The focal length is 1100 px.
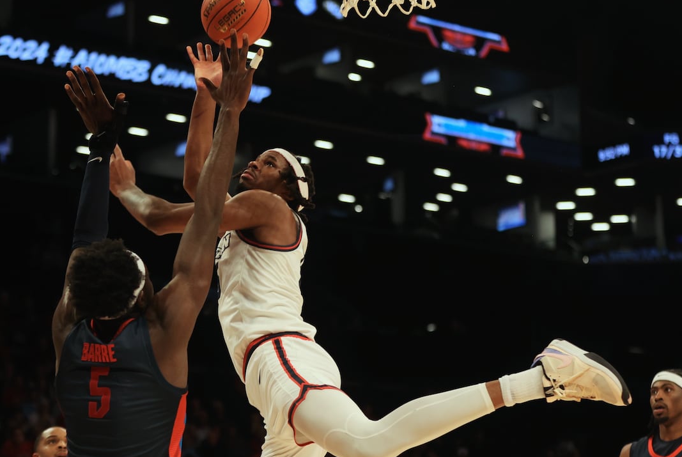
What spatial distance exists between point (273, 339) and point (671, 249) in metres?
26.4

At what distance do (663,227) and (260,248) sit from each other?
2878 centimetres

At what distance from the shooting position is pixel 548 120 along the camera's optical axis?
3204cm

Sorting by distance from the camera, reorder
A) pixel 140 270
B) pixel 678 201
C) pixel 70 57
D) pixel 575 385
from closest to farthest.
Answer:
pixel 140 270 → pixel 575 385 → pixel 70 57 → pixel 678 201

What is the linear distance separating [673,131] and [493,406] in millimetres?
25257

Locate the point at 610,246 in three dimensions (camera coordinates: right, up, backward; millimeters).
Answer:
(7359, -488, -30210)

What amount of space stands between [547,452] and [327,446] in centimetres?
1840

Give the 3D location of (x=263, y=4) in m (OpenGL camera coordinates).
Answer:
(-0.41, 1.19, -5.79)

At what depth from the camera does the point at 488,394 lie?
15.7ft

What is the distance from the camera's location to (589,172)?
98.2 ft

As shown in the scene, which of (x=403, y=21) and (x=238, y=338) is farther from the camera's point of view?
(x=403, y=21)

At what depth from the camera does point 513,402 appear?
4.83 m

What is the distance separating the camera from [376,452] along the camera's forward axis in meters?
4.67

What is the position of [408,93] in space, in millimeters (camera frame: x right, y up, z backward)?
(1843, 3673, -29932)

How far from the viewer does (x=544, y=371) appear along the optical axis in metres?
4.81

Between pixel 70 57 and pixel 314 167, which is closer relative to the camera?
pixel 70 57

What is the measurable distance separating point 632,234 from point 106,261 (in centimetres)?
3146

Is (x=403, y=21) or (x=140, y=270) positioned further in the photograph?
(x=403, y=21)

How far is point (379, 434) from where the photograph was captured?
472 centimetres

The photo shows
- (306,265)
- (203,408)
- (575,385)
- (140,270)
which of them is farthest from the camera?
(306,265)

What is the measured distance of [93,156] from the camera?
3971 millimetres

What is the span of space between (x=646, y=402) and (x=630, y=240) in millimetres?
6479

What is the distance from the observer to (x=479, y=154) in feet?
92.9
